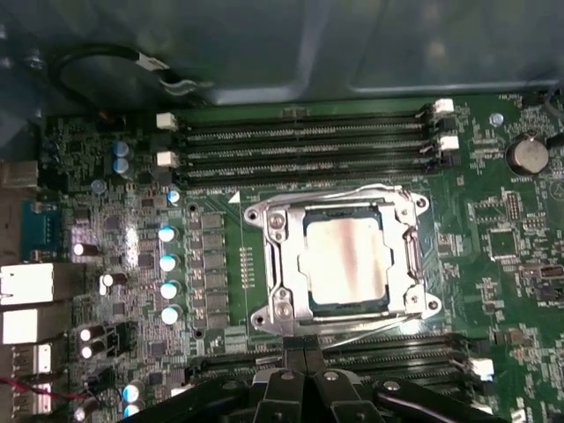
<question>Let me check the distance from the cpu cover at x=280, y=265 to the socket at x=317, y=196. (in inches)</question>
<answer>approximately 1.6 inches</answer>
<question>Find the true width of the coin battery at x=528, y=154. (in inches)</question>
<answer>approximately 0.9 inches</answer>
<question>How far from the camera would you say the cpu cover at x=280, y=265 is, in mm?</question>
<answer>approximately 183 millimeters</answer>
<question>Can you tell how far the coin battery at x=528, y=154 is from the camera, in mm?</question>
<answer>approximately 196 millimeters</answer>
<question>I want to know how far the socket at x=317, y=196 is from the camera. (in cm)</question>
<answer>approximately 18.9 centimeters</answer>
